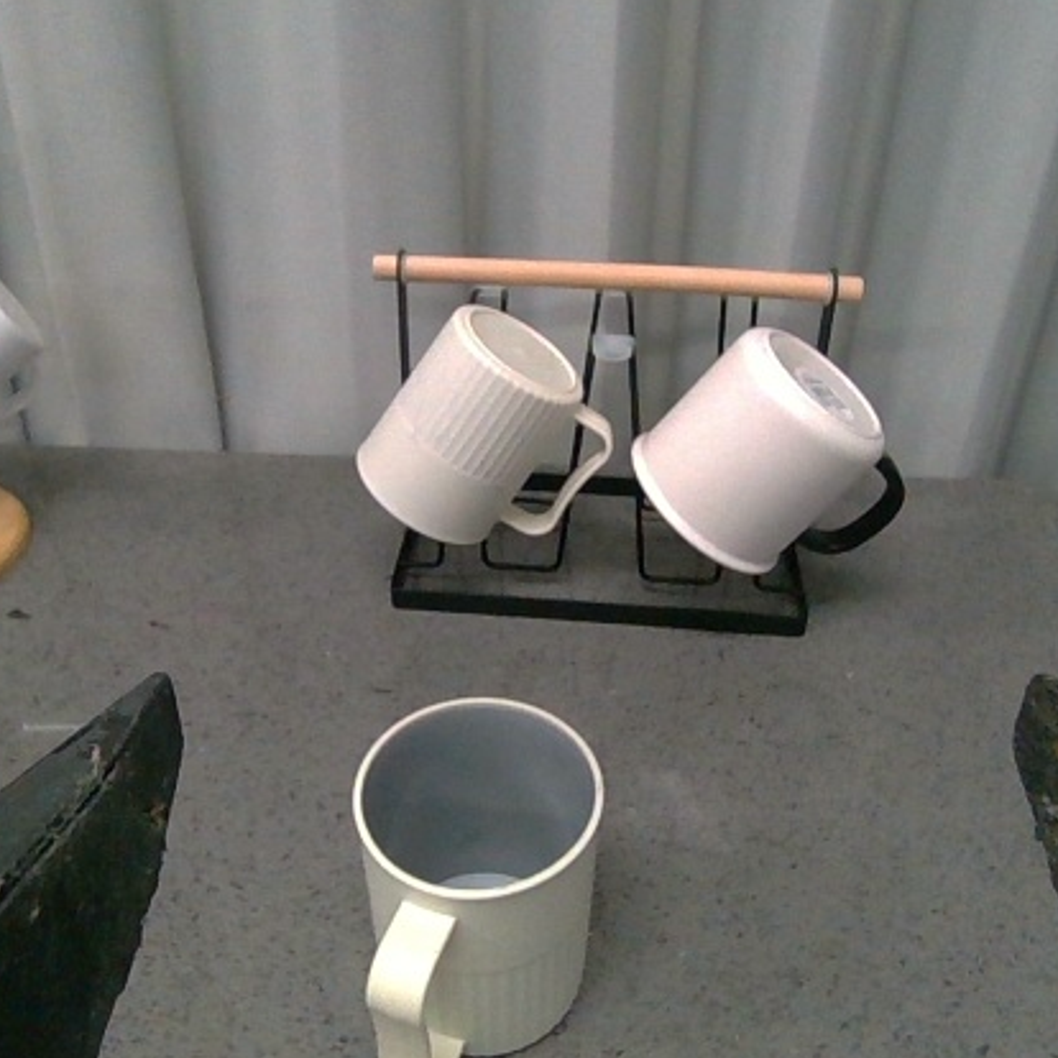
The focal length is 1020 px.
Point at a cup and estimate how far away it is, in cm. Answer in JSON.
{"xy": [479, 793], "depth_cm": 38.6}
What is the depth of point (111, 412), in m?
0.701
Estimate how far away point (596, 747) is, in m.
0.475
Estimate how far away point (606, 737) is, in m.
0.481
